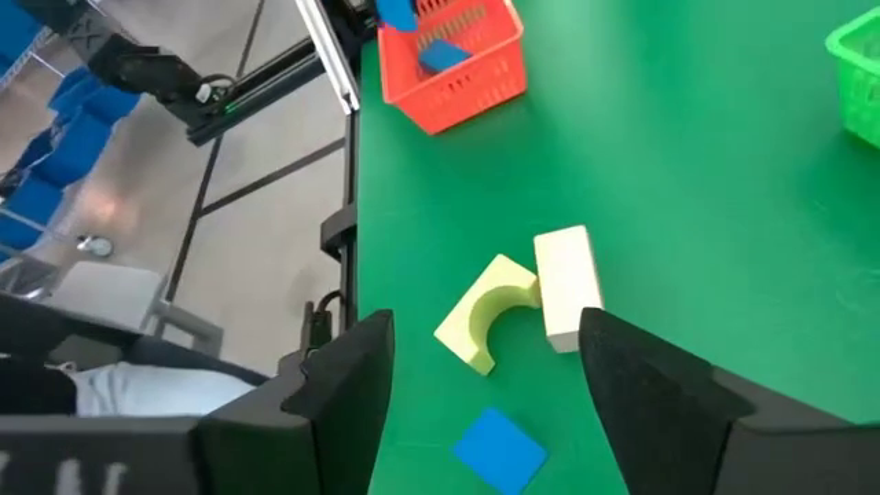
<question>How far ahead of the fingertips, in the direction they point, is the cream bar? In centimeters, please. Format: JSON</question>
<answer>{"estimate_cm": 10.8}</answer>
<question>How far ahead of the fingertips, in the direction they point, is the blue cube? In centimeters, please. Format: JSON</question>
<answer>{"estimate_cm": 7.2}</answer>
<question>How far ahead of the fingertips, in the direction they point, is the red tray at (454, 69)? In centimeters, please. Format: JSON</question>
<answer>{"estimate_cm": 24.7}</answer>
<question>How far ahead of the fingertips, in the direction they point, is the yellow-green arch? In centimeters, please. Format: JSON</question>
<answer>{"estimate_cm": 13.4}</answer>
<question>For a straight-on approach to the blue cube, what lateral and vertical repositioning does the gripper need first? In centimeters, please. Format: JSON Use signs: + is right and down.</question>
<answer>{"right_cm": 1.8, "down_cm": 11.1}</answer>
<question>How far do I need to slide sideways to line up with the yellow-green arch? In centimeters, please. Format: JSON Use signs: + is right.</question>
<answer>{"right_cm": 1.8}</answer>
<question>What lateral offset separates the cream bar from the gripper's fingertips? In centimeters, please. Format: JSON Positive means right.</question>
<answer>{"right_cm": 5.1}</answer>
<question>Vertically, in the tool's frame, how far is it from the tool tip's line to the red tray? In centimeters, please. Format: JSON Positive means down.</question>
<answer>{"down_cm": -6.5}</answer>
